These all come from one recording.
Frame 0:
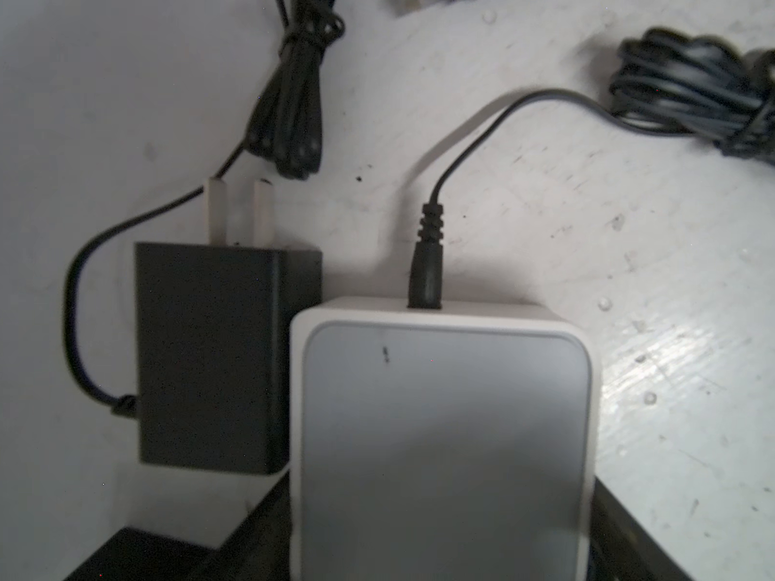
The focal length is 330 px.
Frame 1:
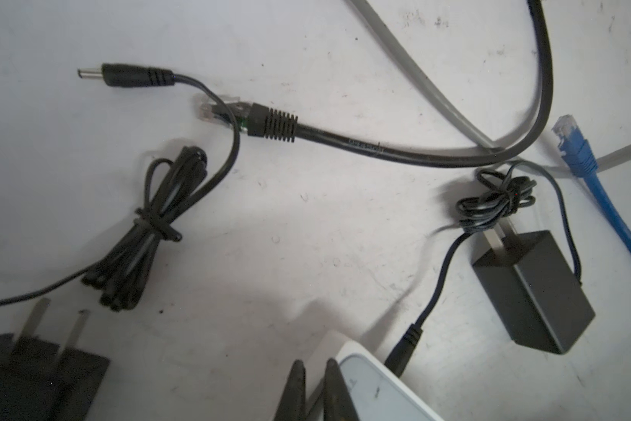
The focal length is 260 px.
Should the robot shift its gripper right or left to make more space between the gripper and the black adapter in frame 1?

left

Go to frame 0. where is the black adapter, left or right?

left

